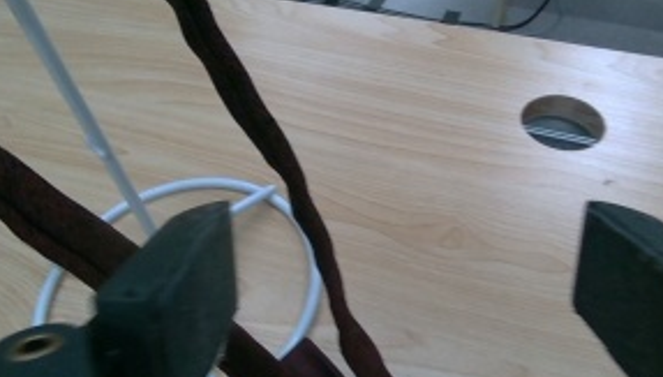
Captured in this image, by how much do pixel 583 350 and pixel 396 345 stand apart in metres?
0.080

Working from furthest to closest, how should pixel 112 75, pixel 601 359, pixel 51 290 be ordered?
pixel 112 75 → pixel 51 290 → pixel 601 359

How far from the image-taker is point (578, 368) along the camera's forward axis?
200mm

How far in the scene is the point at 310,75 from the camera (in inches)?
13.72

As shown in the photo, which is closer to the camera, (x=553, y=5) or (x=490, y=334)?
(x=490, y=334)

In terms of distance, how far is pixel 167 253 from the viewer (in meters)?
0.078

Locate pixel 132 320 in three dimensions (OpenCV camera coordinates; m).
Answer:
(-0.025, 0.017, 0.065)

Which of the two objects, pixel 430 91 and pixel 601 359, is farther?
pixel 430 91

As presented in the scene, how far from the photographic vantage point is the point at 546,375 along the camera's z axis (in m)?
0.201

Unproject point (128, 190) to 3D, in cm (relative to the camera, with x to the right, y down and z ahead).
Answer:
(-8.0, 0.1, 20.5)

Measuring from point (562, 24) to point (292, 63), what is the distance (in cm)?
142.2

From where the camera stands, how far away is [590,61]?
1.090 feet

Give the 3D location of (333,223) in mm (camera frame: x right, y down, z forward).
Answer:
(2, 18, 264)

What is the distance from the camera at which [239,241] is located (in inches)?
10.32

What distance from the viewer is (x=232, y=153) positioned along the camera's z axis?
0.999 ft

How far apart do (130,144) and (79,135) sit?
3.8cm

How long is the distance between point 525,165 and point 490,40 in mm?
123

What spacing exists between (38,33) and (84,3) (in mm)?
332

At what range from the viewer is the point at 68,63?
15.17 inches

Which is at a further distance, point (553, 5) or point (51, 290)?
point (553, 5)

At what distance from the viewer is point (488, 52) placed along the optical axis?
1.143 feet

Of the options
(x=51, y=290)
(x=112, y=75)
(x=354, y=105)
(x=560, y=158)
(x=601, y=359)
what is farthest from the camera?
(x=112, y=75)
